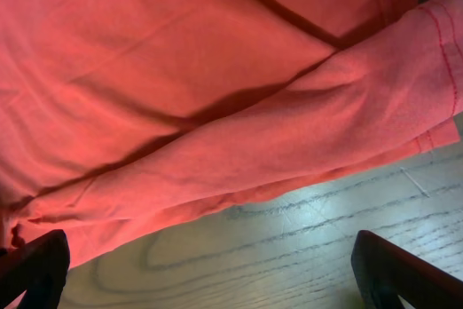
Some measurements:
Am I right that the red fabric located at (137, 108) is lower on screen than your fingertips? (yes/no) No
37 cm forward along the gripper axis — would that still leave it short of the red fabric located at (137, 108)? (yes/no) No
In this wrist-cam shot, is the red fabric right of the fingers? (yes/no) No
